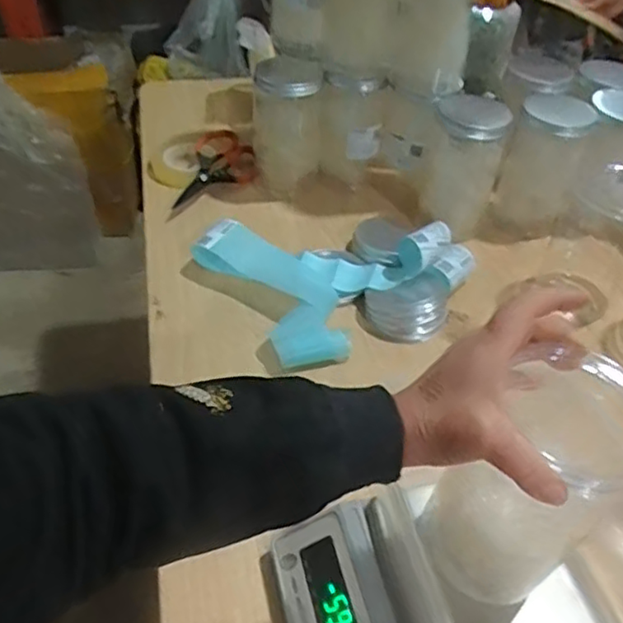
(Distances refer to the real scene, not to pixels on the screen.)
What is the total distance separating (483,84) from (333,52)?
34.2 cm

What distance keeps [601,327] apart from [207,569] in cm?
56.0

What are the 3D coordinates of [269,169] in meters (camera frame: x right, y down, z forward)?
(-0.061, -0.209, 0.938)

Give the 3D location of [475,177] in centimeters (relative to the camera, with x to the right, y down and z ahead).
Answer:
(22.7, -18.6, 88.4)

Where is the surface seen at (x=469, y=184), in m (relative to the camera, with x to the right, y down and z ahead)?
(0.220, -0.178, 0.889)

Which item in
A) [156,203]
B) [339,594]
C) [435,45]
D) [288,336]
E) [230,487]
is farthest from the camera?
[156,203]

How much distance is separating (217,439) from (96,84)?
1.563 metres

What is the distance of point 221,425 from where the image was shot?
0.341 m

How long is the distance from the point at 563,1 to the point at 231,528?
1.267 meters

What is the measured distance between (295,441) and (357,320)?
18.09 inches

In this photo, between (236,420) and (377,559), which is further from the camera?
(377,559)

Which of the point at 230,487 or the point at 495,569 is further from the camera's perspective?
the point at 495,569

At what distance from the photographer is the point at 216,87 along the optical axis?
3.824 feet

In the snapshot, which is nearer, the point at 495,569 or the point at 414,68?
the point at 495,569

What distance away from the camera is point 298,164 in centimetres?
94.0

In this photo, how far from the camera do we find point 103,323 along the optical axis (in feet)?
6.218

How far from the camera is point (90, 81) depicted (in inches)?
66.07

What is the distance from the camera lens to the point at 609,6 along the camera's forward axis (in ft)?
4.012

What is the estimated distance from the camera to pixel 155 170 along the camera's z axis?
1.002m

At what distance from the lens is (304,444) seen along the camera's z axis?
34.9 cm

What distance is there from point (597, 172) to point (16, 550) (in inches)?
32.90

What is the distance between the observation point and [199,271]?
2.813ft

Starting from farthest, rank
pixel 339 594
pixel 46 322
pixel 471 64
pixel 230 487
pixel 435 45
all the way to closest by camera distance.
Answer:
pixel 46 322, pixel 471 64, pixel 435 45, pixel 339 594, pixel 230 487
